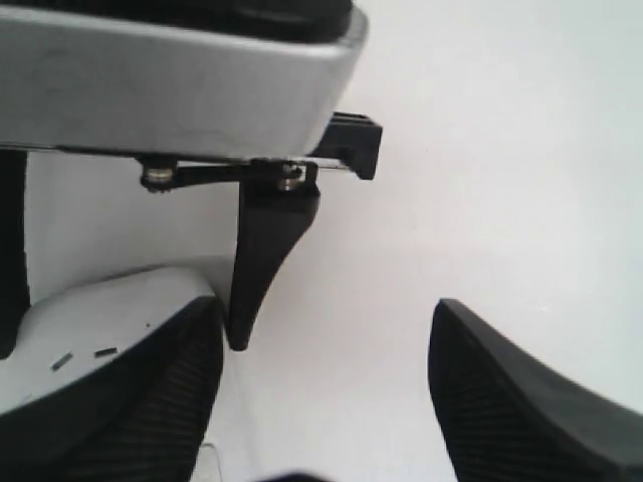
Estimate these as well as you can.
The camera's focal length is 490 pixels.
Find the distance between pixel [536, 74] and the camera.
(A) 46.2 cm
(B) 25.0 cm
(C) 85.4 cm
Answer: (B) 25.0 cm
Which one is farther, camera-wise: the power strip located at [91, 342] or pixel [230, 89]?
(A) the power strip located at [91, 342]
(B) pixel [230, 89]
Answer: (A) the power strip located at [91, 342]
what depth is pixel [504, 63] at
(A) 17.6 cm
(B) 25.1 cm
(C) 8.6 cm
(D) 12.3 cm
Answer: (B) 25.1 cm
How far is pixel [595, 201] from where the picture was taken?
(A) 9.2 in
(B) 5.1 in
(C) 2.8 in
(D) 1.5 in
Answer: (A) 9.2 in
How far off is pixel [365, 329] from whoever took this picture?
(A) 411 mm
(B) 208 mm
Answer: (B) 208 mm
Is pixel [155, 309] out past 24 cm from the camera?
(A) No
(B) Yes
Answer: (A) No
